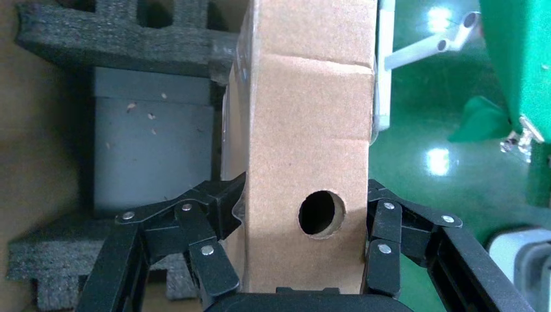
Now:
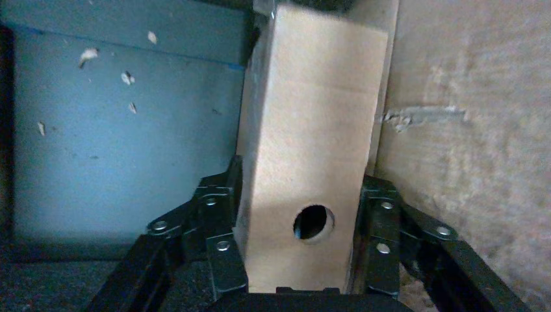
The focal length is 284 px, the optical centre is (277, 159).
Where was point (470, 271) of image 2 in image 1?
on the gripper
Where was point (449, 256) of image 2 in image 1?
on the gripper
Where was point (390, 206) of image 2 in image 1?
on the gripper
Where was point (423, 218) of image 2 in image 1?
on the gripper
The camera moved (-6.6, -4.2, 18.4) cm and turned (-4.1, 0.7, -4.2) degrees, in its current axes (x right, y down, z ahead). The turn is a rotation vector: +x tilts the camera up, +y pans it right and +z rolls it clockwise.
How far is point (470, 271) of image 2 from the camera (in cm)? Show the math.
Same point in image 1: it moves with the camera, so can't triangulate
Depth: about 8.4 cm
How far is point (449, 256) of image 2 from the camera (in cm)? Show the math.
Same point in image 1: it moves with the camera, so can't triangulate
Depth: about 9.1 cm
